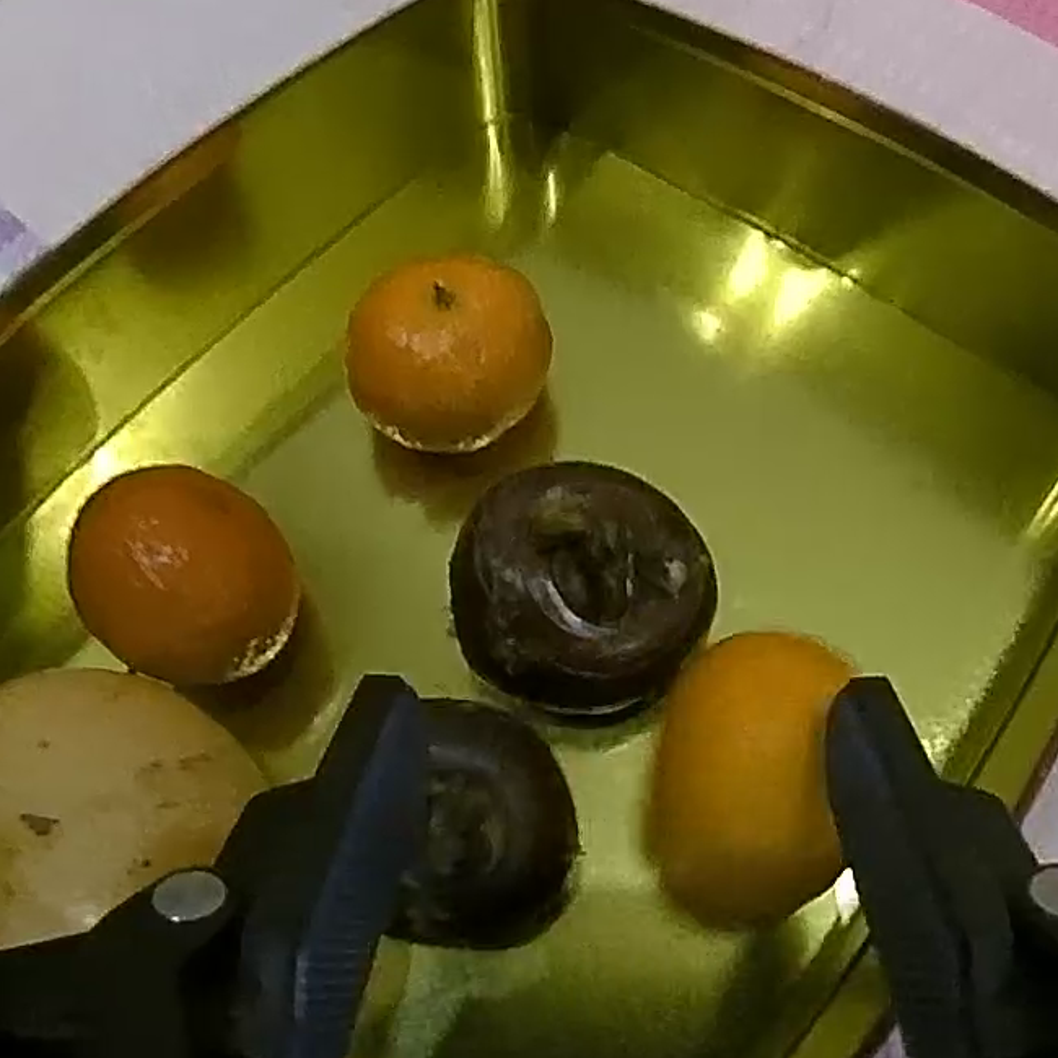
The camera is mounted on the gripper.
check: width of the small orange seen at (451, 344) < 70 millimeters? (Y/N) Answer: Y
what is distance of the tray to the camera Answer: 196 millimeters
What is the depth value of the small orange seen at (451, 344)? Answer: 167 millimeters
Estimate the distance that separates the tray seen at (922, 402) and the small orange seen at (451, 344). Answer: 94 millimeters
